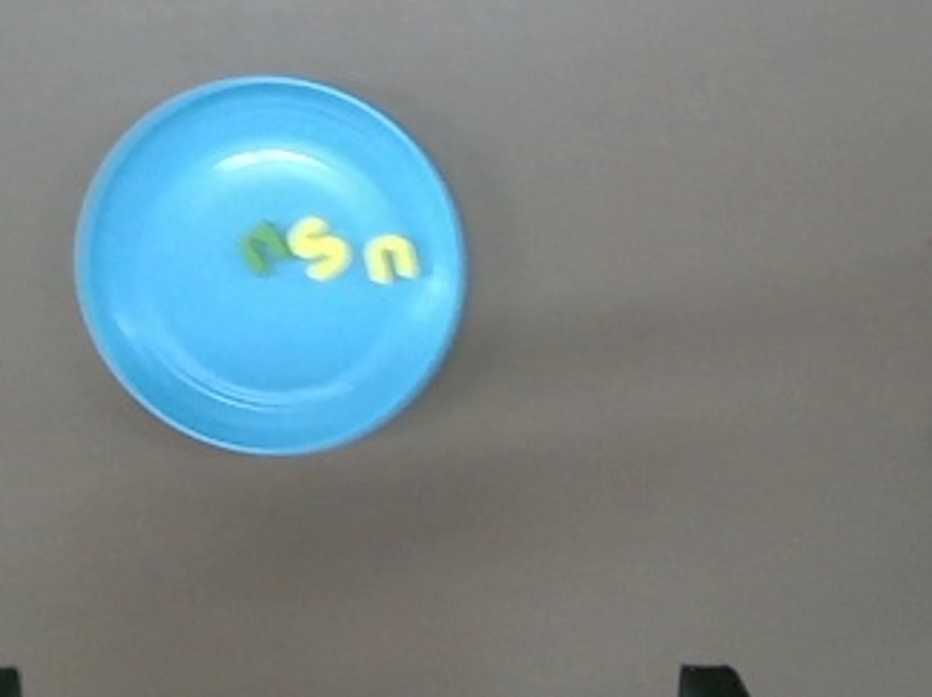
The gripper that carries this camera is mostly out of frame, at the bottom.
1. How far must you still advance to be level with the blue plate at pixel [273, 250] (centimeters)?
Close to 43.0 centimeters.
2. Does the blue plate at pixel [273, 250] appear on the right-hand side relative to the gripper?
Nope
